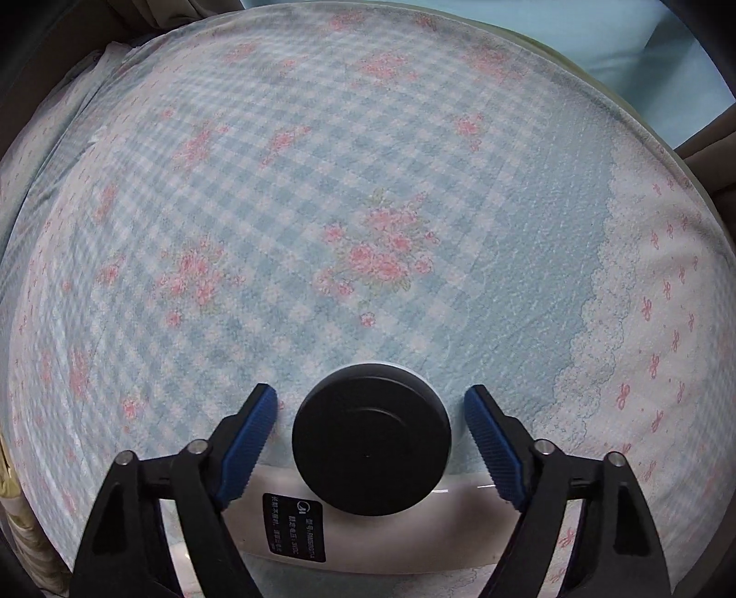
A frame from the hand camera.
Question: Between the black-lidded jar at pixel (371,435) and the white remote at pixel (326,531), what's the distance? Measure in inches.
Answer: 2.8 in

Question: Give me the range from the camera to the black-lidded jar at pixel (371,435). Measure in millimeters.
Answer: 79 mm

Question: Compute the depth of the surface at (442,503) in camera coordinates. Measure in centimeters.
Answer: 10.1 cm

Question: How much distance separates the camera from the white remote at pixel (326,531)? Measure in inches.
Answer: 4.0 in

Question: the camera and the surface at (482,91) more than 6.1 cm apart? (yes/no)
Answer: Yes

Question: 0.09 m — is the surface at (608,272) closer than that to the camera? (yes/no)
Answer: No

